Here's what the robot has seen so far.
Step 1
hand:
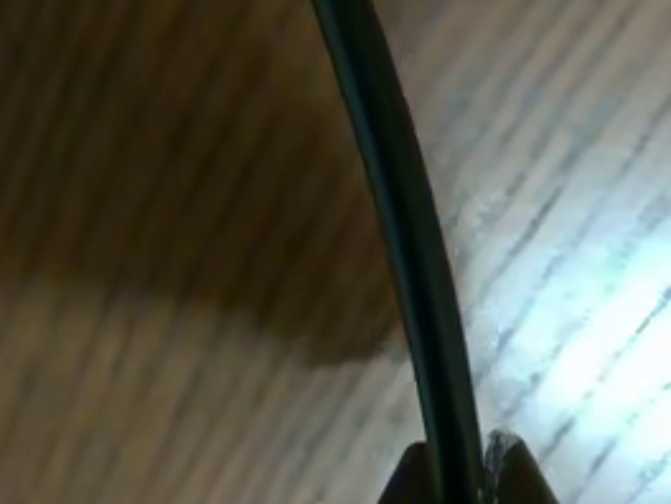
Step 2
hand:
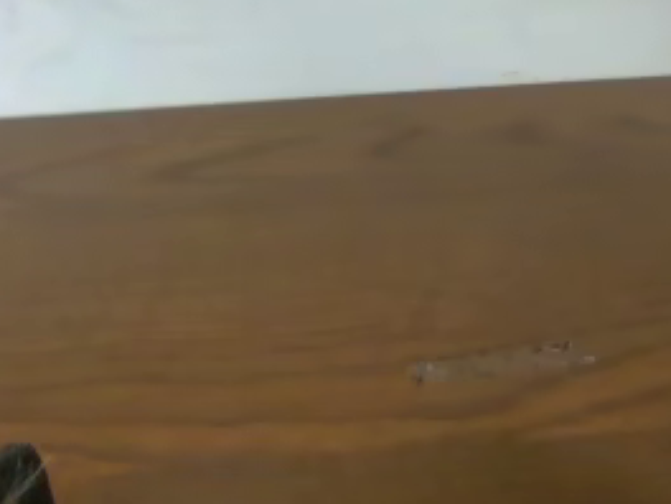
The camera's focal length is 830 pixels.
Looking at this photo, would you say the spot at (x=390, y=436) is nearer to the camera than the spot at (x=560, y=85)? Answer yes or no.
yes

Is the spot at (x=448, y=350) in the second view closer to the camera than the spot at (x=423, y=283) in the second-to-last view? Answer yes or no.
no

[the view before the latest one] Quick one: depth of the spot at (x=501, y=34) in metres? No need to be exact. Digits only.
0.09

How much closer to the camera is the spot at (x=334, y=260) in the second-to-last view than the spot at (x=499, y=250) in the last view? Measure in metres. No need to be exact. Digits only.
0.33

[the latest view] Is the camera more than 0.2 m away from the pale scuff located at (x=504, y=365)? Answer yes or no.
yes

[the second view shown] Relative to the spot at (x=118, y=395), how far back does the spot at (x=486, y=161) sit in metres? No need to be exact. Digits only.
0.14

